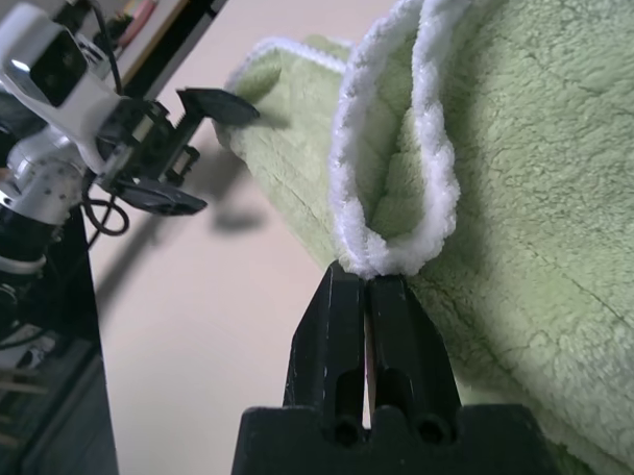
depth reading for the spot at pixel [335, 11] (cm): 37
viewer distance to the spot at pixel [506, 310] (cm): 12
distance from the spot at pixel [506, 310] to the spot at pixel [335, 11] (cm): 34
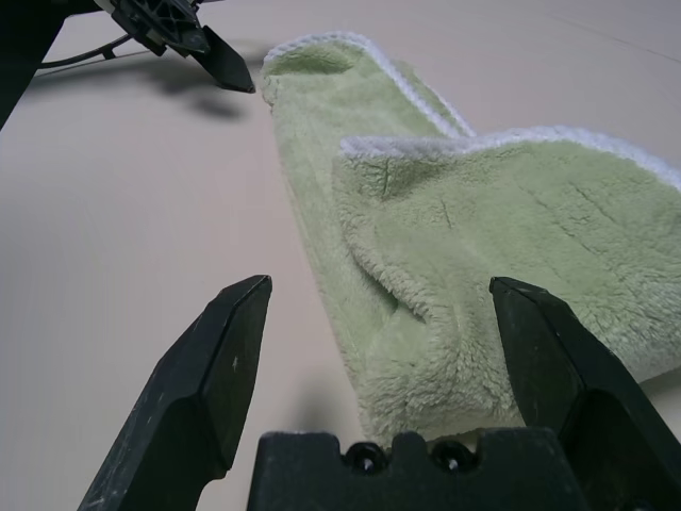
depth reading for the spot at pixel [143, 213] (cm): 23
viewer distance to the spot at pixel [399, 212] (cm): 17
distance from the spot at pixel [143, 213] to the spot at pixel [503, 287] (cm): 19
